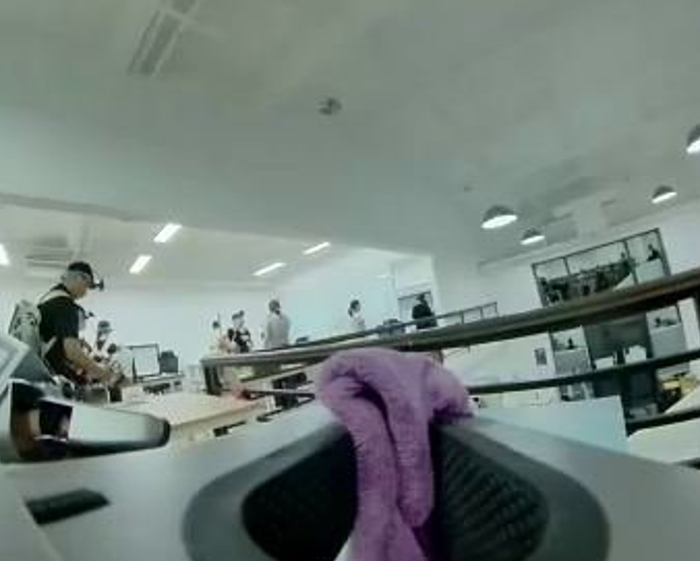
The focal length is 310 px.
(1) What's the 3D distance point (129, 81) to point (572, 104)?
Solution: ~511.0 cm
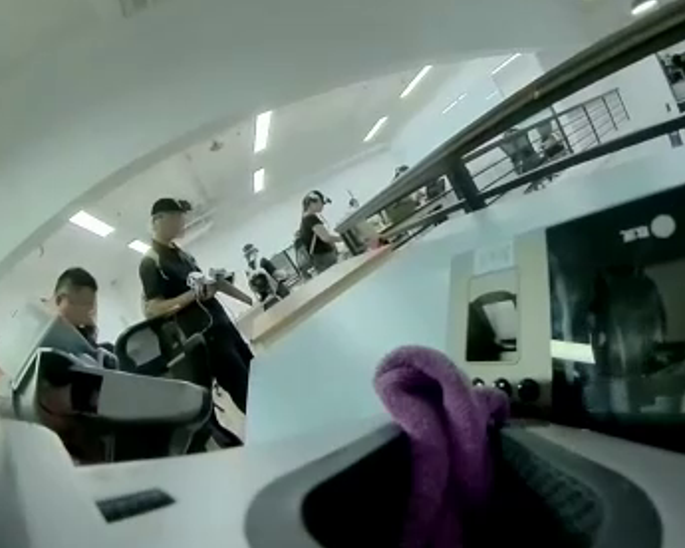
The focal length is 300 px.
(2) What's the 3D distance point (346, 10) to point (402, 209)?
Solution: ~207.1 cm
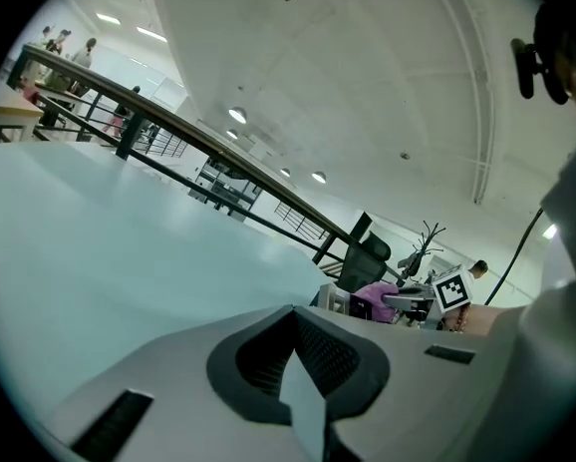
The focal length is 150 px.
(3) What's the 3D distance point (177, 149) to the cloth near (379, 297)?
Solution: ~729.4 cm
